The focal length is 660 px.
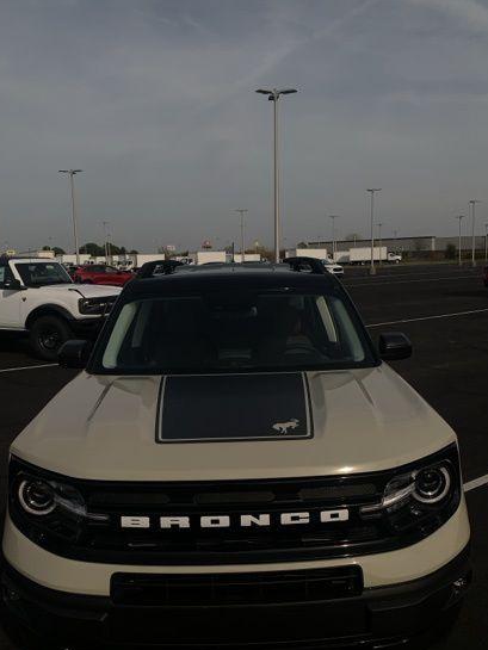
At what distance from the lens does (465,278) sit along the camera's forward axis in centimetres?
4584

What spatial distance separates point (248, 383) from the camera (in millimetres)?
3141

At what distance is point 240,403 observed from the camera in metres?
2.83

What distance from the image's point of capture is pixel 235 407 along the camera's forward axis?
109 inches

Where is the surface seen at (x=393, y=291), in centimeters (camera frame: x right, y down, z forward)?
(738, -165, 3299)

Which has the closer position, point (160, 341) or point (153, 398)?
point (153, 398)

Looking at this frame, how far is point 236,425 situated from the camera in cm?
258

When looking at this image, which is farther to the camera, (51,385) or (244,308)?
(51,385)

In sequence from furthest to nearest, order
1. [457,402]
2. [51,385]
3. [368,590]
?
[51,385] > [457,402] > [368,590]

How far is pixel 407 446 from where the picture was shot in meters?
2.47

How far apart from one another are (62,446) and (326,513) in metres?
1.03

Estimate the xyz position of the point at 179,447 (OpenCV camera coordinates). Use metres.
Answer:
(-0.24, 0.45, 2.41)

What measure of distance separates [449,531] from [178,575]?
1004 millimetres

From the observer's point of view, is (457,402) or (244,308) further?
(457,402)

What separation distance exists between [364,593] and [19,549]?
124 cm

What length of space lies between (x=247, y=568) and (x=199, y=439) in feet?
1.65

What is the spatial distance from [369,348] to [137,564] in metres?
1.96

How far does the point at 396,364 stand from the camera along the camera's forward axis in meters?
10.8

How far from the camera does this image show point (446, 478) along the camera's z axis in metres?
2.53

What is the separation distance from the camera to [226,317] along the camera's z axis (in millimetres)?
3994

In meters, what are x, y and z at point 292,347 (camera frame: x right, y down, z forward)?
(0.28, 0.13, 3.82)

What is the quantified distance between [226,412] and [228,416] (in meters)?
0.05

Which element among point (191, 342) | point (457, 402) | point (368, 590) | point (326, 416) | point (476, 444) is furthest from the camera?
point (457, 402)
